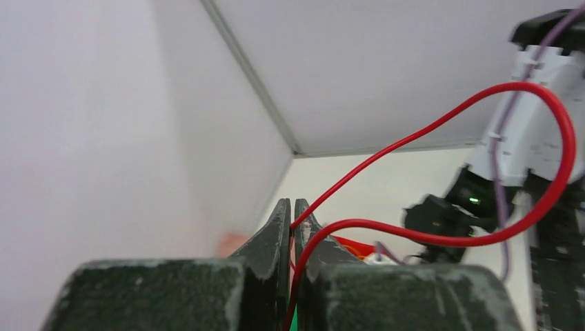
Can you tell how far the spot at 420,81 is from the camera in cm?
The spot at 420,81 sits about 82.0 cm away.
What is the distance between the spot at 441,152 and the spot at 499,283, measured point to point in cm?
Looks like 90.3 cm.
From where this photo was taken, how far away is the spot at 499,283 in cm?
Roughly 3.3 cm.
